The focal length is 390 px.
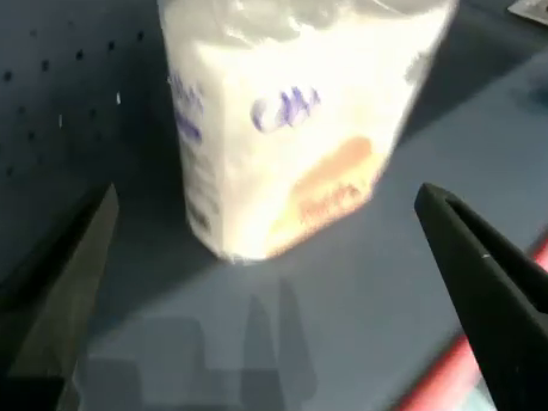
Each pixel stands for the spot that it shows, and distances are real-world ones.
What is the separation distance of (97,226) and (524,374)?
0.104m

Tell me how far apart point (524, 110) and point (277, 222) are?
349 millimetres

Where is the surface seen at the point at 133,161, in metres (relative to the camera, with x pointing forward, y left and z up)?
(0.331, 0.123, 0.038)

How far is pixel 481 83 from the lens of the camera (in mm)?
480

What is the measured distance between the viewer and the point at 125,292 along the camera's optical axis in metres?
0.253

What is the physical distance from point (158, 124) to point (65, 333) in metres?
0.306

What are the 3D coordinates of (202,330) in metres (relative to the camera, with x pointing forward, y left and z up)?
(0.241, 0.045, -0.078)

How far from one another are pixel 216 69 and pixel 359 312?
178mm

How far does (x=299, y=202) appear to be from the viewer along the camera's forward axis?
0.822 ft

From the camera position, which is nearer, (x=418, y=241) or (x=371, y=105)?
(x=371, y=105)

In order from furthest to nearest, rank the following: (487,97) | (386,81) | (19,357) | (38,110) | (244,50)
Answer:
(487,97), (38,110), (386,81), (244,50), (19,357)

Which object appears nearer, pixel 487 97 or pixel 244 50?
pixel 244 50

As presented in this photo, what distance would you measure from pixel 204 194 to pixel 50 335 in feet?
0.520

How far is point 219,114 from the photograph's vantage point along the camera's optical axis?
0.182m

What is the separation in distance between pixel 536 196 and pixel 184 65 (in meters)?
0.323

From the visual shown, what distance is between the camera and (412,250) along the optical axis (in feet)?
0.982

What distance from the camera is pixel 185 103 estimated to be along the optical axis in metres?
0.187

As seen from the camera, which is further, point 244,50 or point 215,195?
point 215,195

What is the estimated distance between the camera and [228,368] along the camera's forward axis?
22.7 centimetres

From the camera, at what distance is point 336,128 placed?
0.730ft

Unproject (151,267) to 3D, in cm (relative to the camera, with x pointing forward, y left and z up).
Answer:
(26.7, 8.7, -4.3)

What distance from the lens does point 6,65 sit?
257 millimetres

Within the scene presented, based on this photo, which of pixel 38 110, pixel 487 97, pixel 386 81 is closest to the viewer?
pixel 386 81
